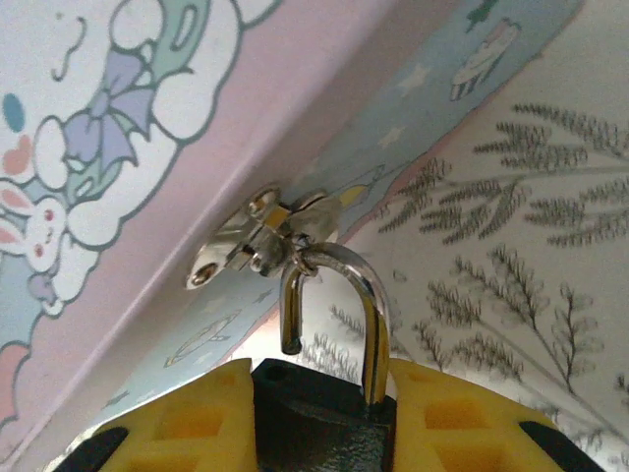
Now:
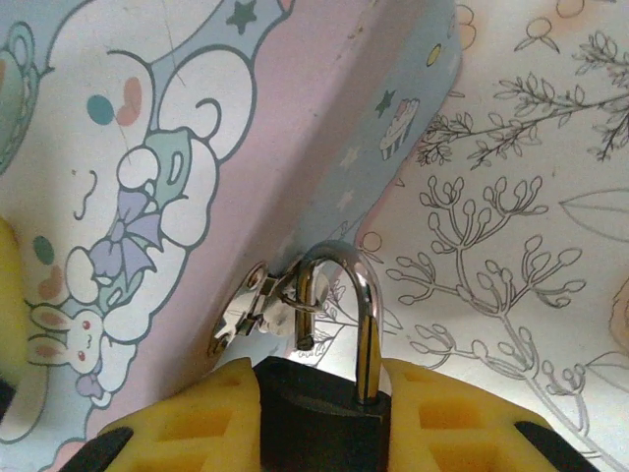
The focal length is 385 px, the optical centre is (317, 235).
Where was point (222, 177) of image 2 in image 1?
moved
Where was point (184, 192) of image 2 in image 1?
moved
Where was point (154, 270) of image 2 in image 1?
moved
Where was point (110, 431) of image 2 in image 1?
on the gripper
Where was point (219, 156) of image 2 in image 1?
moved
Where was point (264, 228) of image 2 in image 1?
moved
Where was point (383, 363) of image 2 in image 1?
on the gripper
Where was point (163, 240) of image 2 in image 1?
moved
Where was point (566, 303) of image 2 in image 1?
out of view
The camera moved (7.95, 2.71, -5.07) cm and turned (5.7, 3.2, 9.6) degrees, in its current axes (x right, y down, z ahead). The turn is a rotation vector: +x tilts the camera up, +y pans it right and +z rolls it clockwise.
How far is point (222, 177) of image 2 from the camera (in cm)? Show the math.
Same point in image 1: it moved, so can't triangulate
Depth ≈ 6.9 cm
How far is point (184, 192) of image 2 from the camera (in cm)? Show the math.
Same point in image 1: it moved, so can't triangulate
Depth ≈ 7.2 cm
